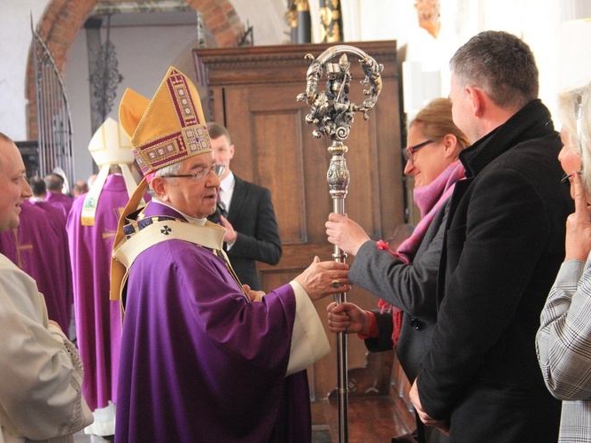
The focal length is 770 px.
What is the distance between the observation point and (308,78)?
7.89 feet

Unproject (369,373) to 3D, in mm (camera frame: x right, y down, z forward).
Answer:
(384, 794, 4041)

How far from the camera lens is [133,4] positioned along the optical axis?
51.2ft

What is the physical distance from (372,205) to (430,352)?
3.32 metres

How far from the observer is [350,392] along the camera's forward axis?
13.2 feet

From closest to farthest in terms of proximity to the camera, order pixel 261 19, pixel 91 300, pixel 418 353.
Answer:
pixel 418 353 < pixel 91 300 < pixel 261 19

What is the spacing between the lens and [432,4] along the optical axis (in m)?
4.38

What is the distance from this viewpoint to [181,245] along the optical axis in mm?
2504

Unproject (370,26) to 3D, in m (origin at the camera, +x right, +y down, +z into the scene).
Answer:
(0.66, -1.70, 6.73)

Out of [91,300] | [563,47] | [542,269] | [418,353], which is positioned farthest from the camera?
[91,300]

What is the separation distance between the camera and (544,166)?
1828 millimetres

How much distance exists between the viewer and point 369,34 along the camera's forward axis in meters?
6.79

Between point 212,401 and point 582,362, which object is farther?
point 212,401

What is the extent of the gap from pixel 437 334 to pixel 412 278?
0.97ft

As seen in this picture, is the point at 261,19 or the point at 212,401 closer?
the point at 212,401

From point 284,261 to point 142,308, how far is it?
2626mm

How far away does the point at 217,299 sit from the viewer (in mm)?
2392

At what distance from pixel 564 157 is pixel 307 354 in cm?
115

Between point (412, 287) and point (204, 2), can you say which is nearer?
point (412, 287)

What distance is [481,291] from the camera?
1.80 m

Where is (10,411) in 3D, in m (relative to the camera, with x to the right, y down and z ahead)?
(-0.77, 0.51, 2.10)

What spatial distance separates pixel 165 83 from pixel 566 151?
61.6 inches

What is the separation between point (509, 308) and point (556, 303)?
0.23 metres
